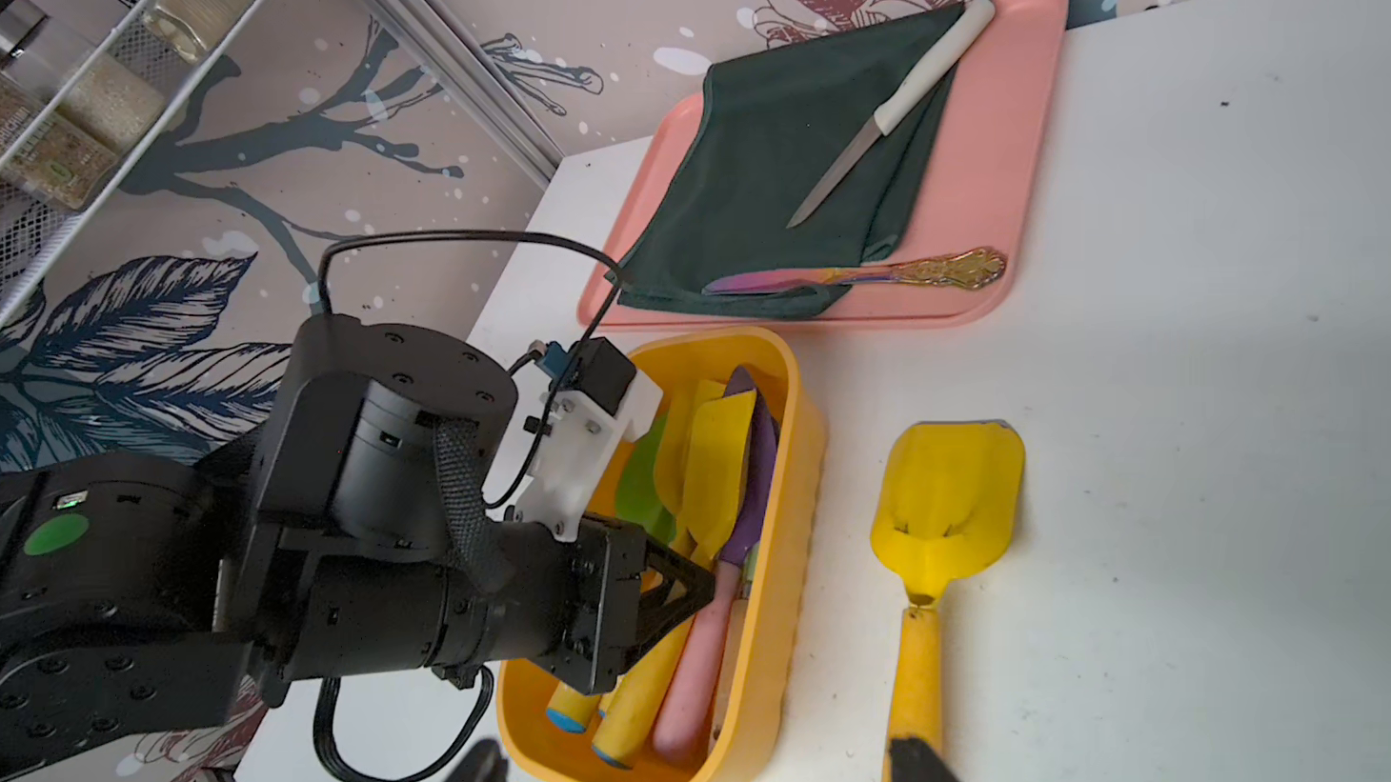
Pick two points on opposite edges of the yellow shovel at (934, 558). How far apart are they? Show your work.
Real size ≈ 15.0 cm
Opposite edges: (891, 739), (967, 423)
Apparent size = sqrt((967 - 891)^2 + (739 - 423)^2) = 325 px
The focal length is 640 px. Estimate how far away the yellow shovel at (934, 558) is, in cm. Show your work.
Distance from the camera = focal length * real size / apparent size = 640 * 15.0 / 325 = 29.5 cm
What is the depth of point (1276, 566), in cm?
25.2
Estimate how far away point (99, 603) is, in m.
0.17
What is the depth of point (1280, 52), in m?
0.35
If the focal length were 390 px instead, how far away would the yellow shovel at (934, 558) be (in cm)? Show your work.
Distance from the camera = focal length * real size / apparent size = 390 * 15.0 / 325 = 18.0 cm
